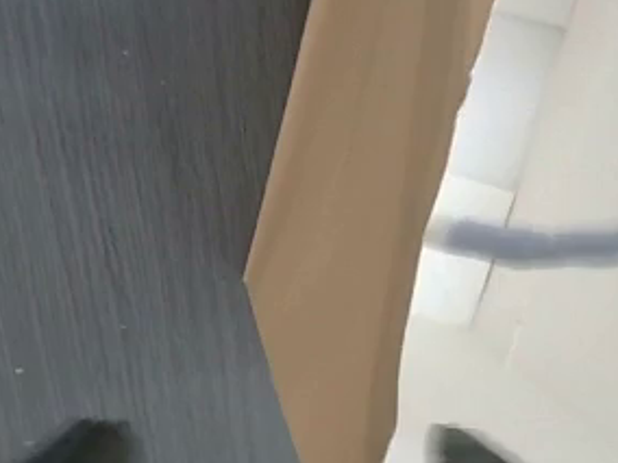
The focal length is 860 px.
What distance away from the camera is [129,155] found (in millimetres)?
366

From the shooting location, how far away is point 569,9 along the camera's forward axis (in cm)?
38.7

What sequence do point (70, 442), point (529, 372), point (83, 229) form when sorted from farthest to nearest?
point (529, 372) > point (83, 229) > point (70, 442)

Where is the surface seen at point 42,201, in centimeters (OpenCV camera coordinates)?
(-11.3, -1.2, 36.3)

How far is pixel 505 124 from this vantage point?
0.390 meters

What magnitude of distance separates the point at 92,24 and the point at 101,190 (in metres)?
0.067

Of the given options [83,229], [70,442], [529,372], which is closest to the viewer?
[70,442]

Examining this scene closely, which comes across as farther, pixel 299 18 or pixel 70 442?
pixel 299 18

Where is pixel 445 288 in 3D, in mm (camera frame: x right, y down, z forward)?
(63, 27, 399)

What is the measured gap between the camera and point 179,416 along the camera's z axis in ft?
1.275

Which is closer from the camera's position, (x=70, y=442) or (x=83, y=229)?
(x=70, y=442)

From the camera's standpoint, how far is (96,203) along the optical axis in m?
0.367

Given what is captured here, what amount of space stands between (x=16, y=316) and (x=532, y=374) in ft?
0.776

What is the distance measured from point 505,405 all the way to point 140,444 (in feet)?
0.573

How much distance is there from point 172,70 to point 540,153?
6.54 inches

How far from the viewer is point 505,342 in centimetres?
40.5

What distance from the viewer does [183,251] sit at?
0.377m

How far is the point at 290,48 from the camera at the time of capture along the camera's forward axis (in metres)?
0.372

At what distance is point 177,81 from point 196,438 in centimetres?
16.1

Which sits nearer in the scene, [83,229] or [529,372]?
[83,229]

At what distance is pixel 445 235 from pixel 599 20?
0.113m

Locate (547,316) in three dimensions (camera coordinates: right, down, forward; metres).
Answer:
(0.110, 0.040, 0.394)

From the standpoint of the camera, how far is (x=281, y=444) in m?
0.401
